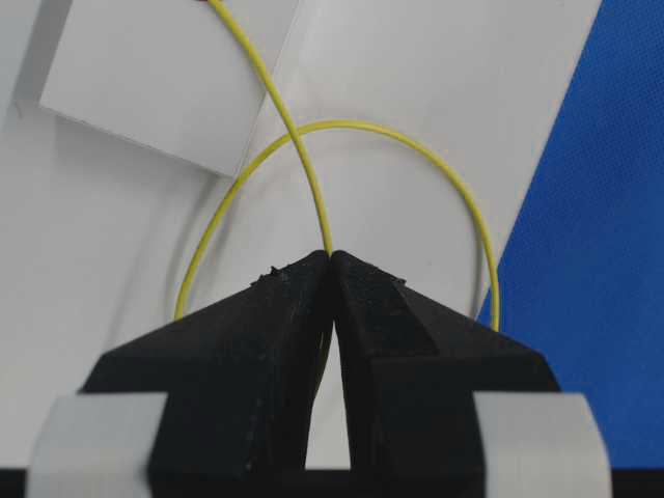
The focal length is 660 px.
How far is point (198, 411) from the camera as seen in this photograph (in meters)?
0.07

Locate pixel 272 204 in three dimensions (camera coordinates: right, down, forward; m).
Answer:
(-0.015, -0.013, 0.208)

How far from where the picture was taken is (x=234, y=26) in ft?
0.56

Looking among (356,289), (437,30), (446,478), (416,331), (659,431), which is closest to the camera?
(446,478)

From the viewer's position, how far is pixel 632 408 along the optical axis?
0.25m

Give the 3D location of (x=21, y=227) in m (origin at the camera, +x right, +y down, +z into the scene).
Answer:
(-0.086, -0.005, 0.190)

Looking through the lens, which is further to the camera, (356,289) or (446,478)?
(356,289)

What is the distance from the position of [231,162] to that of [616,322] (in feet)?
0.51

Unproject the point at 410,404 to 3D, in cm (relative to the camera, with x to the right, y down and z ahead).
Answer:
(1.0, 1.7, 7.0)

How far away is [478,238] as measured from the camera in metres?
0.23

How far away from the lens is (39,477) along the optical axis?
0.06 metres

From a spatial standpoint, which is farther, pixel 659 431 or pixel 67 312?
pixel 659 431

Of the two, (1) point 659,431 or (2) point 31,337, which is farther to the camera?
(1) point 659,431

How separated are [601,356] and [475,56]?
0.12 m

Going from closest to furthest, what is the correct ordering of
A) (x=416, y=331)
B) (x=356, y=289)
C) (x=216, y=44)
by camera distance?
(x=416, y=331)
(x=356, y=289)
(x=216, y=44)

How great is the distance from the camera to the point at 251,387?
0.234 feet

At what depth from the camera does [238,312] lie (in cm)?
10.0

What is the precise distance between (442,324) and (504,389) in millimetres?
25

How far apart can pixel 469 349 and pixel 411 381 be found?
0.01 meters

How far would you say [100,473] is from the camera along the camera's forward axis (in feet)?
0.21

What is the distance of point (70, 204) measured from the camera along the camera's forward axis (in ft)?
0.63

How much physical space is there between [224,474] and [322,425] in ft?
0.62

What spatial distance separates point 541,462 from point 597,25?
0.20 meters
